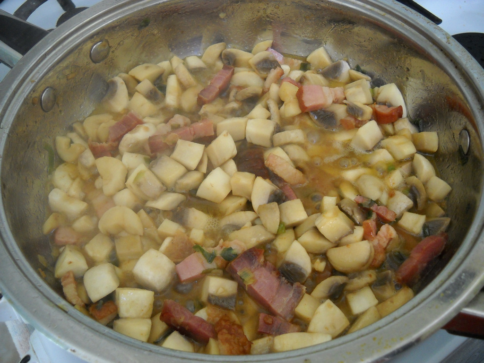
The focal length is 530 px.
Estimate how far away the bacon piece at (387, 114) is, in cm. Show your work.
Endpoints: (372, 113), (402, 115)
Physical span ≈ 2.1 cm
Span in the image = √((402 - 372)² + (115 - 113)²) = 30 px
Distance from the camera = focal length × physical span / span in the image = 530 × 2.1 / 30 = 37.1 cm
